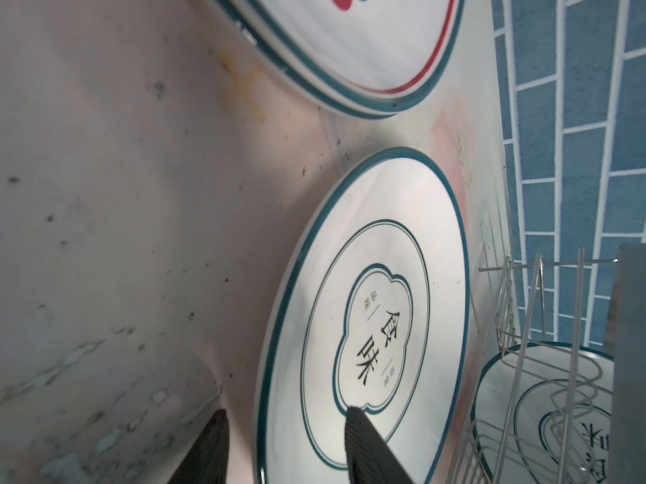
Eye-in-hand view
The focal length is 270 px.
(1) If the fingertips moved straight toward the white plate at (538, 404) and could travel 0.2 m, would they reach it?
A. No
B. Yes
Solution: A
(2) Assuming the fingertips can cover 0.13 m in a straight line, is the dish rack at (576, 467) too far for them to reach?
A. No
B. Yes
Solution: B
